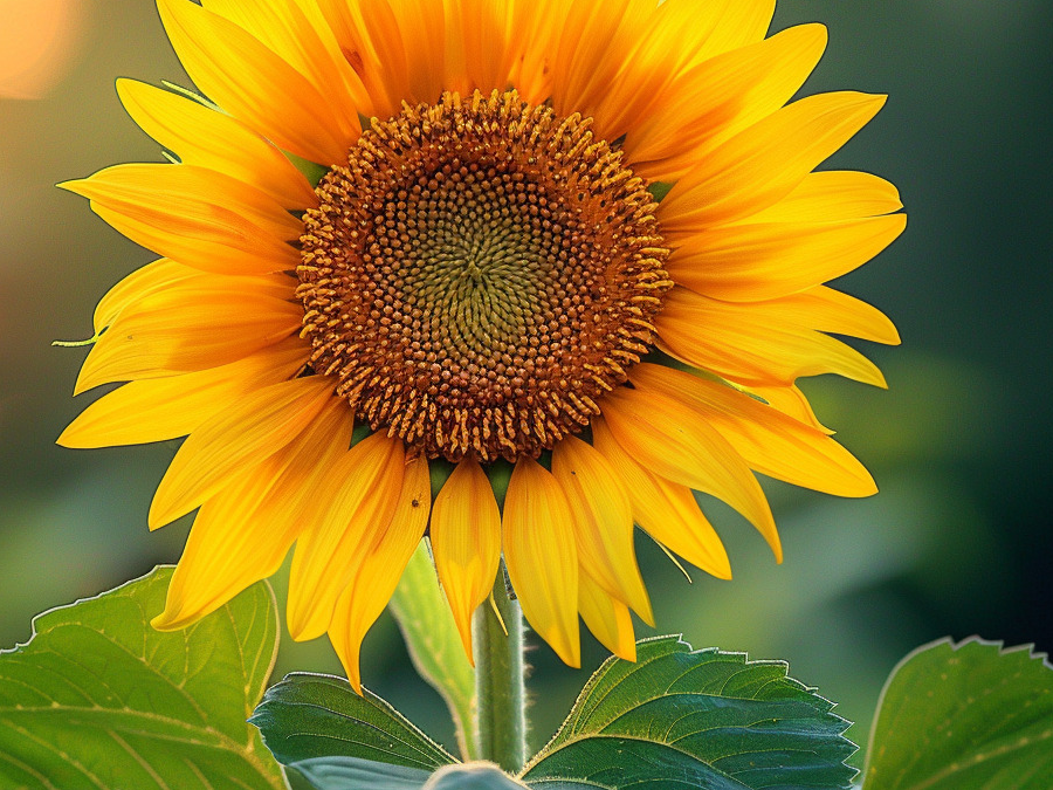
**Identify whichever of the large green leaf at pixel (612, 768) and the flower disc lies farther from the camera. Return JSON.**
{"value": "flower disc"}

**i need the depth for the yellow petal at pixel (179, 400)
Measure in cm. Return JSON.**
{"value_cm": 32.5}

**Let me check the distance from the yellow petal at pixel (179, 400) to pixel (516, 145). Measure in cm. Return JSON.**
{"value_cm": 8.9}

